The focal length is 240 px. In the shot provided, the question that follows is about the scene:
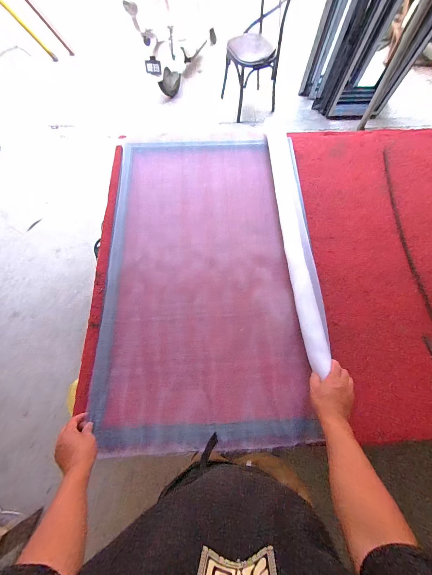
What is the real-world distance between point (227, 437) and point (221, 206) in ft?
2.618

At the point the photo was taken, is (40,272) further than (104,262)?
Yes

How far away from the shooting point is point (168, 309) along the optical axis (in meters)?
0.810

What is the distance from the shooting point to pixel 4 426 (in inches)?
57.24

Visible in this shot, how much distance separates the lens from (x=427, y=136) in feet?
3.472

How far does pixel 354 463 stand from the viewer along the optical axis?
1.433ft

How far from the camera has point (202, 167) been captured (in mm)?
1032

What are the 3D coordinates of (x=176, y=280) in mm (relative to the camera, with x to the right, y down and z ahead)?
(-134, -21, 847)

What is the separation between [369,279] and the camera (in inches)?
32.40

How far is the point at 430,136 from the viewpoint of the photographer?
1.061m

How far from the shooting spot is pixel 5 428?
1459mm

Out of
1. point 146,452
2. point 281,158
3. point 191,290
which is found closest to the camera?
point 146,452

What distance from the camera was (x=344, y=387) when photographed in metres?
0.583

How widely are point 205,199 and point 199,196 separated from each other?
0.027 meters

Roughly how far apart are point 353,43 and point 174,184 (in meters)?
2.229

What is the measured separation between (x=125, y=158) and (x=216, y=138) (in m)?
0.399

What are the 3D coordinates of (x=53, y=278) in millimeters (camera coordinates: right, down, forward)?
(-1157, -57, 1787)

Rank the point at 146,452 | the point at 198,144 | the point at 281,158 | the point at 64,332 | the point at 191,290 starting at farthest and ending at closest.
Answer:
the point at 64,332 → the point at 198,144 → the point at 281,158 → the point at 191,290 → the point at 146,452

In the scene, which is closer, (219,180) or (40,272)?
(219,180)

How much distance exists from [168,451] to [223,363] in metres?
0.278

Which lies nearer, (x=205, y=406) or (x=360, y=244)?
(x=205, y=406)

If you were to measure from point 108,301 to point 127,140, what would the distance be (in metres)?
0.737

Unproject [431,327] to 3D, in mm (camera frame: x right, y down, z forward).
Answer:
(714, 132, 742)
